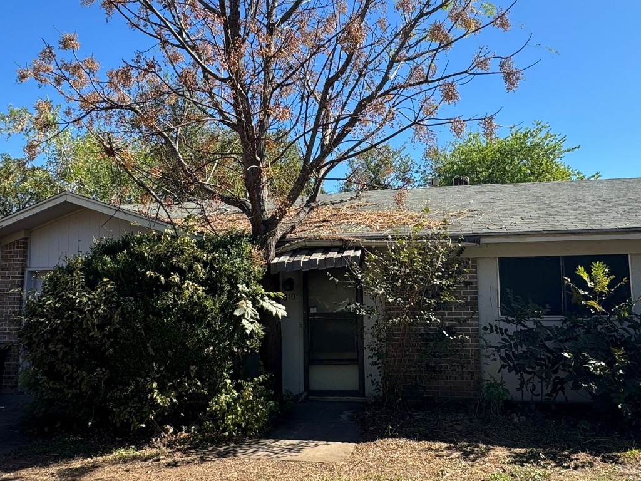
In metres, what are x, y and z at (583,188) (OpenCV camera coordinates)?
(5.20, -1.02, 9.81)

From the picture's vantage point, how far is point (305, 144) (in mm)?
7202

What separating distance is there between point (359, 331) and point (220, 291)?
8.42ft

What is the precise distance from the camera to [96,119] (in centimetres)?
715

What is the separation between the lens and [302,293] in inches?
313

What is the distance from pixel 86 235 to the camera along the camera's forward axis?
8.75 m

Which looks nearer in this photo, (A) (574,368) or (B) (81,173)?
(A) (574,368)

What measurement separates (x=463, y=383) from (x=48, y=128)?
6.47m

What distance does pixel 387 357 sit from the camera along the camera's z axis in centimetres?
668

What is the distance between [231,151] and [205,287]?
293 centimetres

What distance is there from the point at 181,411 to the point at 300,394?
2.20m

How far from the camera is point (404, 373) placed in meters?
6.76

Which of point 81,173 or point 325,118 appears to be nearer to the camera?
point 325,118

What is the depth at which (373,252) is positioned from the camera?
7.33 meters

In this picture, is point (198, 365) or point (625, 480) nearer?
point (625, 480)

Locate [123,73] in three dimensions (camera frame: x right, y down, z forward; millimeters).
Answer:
(-2562, -2168, 6700)

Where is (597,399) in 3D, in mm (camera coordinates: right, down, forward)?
(3256, 1866, 5829)

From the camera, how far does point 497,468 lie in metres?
4.76

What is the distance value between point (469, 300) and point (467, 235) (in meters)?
0.99

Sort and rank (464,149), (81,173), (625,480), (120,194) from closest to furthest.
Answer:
(625,480) → (120,194) → (81,173) → (464,149)

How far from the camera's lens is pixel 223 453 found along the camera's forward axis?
17.8ft

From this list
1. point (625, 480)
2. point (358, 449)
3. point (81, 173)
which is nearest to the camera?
point (625, 480)

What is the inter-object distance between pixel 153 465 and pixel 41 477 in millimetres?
989
